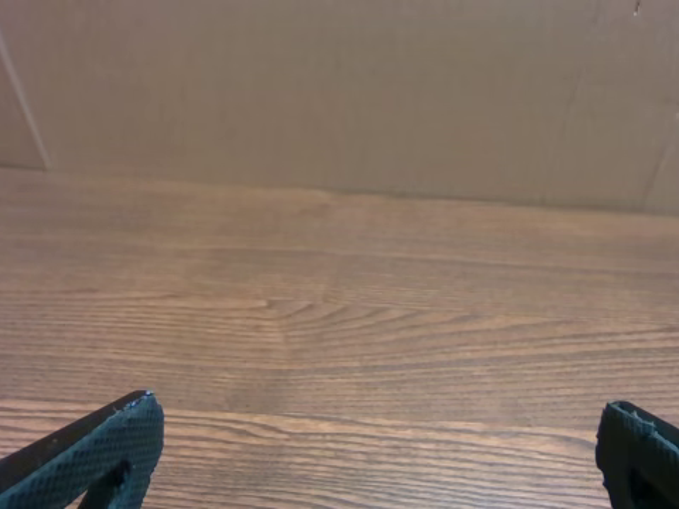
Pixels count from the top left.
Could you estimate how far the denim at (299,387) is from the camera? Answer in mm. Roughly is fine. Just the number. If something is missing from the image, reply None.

None

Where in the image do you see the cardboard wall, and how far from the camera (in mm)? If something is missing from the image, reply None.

(396,85), 545 mm

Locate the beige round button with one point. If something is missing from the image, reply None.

None

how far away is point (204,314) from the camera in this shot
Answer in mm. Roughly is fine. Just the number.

393

